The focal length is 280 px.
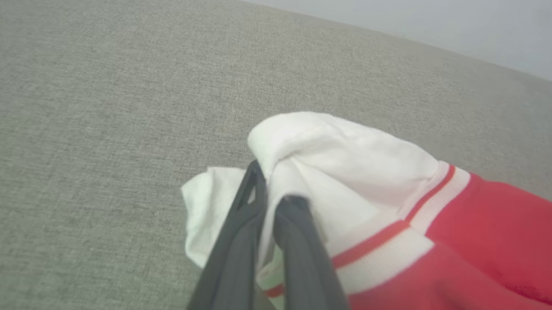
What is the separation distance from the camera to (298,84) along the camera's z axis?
0.228m

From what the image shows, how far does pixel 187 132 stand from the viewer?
0.568 feet

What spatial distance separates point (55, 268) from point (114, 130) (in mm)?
79

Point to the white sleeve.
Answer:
(349, 161)

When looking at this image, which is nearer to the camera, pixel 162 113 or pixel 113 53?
pixel 162 113

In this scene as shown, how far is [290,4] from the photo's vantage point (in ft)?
1.654

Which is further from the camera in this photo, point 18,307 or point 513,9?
point 513,9

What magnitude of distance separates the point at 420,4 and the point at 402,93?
365 mm

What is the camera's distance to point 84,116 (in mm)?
165

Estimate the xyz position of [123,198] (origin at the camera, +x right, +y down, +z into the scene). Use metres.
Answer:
(-0.076, 0.022, 0.138)

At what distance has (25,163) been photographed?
139mm

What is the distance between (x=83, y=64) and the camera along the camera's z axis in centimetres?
19.5

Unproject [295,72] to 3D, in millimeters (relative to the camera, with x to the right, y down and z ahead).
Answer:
(17, -73, 239)

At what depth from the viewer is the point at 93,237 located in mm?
124

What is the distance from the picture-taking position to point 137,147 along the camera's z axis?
0.159 meters

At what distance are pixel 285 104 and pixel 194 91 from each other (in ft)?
0.220

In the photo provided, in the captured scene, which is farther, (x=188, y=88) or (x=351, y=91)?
(x=351, y=91)

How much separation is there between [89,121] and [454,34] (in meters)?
0.640
